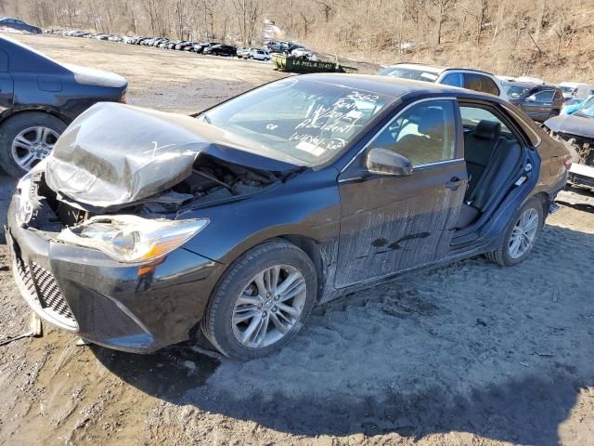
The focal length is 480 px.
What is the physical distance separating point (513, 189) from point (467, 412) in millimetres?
2485

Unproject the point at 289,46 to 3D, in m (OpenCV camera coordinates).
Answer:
(-0.94, -20.85, 57.16)

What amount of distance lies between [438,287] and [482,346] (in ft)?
2.72

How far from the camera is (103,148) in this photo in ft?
10.1

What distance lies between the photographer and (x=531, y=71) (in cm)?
4400

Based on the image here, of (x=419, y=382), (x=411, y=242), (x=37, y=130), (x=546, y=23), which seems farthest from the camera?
(x=546, y=23)

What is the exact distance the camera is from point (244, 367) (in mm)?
2936

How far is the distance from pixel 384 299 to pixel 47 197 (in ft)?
8.39

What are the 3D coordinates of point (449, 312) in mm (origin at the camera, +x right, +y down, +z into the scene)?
(1215, 712, 3836)

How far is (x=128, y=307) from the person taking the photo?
8.05ft

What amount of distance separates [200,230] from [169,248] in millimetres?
184

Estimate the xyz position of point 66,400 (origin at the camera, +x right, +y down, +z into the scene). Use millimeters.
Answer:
(-1249, 957, 2611)

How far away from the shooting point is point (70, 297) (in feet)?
8.22

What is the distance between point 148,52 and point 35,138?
1522 inches

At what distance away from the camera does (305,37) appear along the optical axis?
77438 millimetres

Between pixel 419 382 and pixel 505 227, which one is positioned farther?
pixel 505 227

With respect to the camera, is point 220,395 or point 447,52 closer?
point 220,395

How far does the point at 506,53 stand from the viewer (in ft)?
154

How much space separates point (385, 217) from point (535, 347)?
1.49 m

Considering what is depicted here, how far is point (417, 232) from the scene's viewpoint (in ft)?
11.9

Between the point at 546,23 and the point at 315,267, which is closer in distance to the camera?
the point at 315,267

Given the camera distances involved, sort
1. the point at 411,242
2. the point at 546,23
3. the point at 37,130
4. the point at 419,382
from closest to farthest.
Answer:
the point at 419,382 < the point at 411,242 < the point at 37,130 < the point at 546,23

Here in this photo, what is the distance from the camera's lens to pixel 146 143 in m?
2.93
